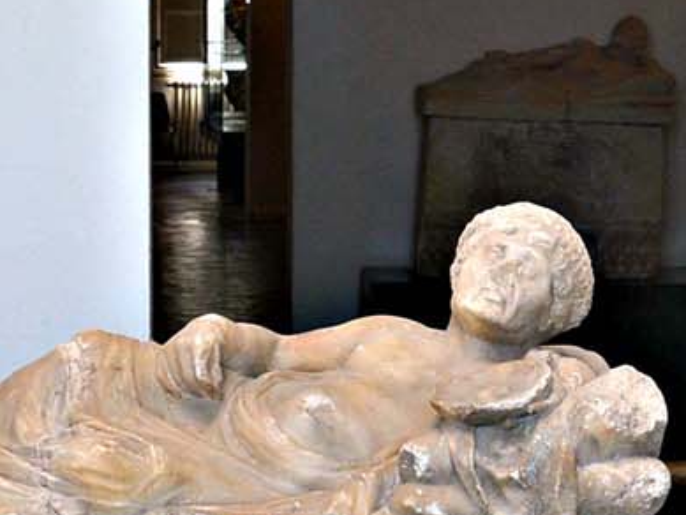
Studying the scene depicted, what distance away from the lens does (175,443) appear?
375 cm

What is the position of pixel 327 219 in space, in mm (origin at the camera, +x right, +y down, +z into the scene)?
(-31, -76, 5498)

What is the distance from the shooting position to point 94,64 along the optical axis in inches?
209

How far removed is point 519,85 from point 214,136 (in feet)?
2.04

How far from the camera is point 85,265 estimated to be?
211 inches

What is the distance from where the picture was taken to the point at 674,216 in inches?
218

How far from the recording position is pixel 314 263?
5524 mm

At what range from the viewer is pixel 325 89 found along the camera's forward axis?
17.9ft

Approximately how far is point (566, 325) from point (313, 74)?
1.71 metres

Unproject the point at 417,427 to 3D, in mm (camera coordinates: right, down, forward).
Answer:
(102, 234, 3763)

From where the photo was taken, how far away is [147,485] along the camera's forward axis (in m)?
3.67

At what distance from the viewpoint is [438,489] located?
140 inches

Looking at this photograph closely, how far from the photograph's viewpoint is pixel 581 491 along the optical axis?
11.6 ft

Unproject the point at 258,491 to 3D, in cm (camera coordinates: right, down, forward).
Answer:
(-11, 32, 369)

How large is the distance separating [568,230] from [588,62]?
1697mm

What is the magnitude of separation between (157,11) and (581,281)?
188 centimetres

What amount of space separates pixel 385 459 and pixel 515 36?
1.92 metres

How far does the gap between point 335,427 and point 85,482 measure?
13.8 inches
